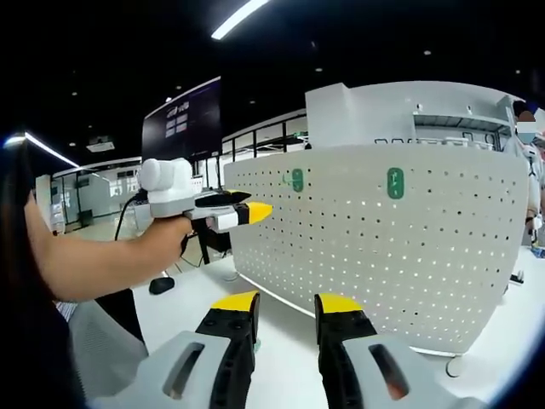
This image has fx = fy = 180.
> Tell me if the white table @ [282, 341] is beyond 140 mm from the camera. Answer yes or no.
yes
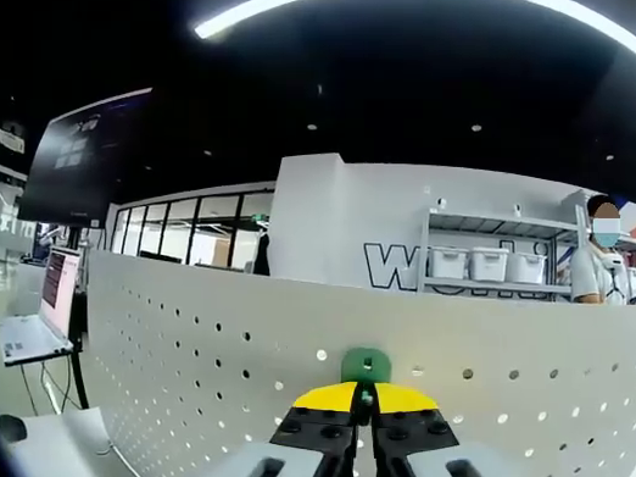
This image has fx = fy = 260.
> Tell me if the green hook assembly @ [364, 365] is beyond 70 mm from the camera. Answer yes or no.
yes
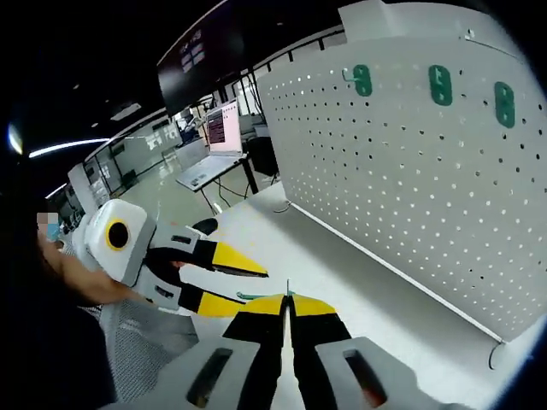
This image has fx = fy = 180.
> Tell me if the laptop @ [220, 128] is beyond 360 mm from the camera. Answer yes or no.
yes
